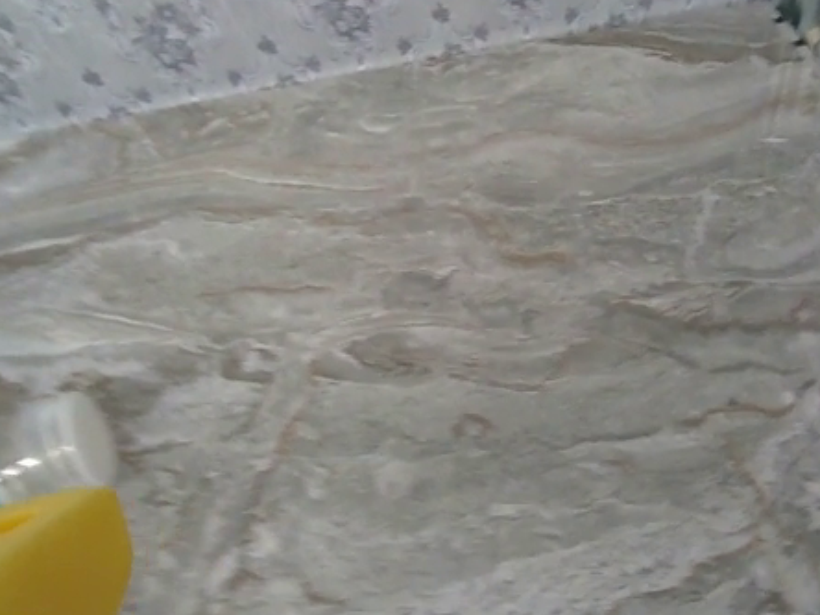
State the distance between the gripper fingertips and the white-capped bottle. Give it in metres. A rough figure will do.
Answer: About 0.22 metres
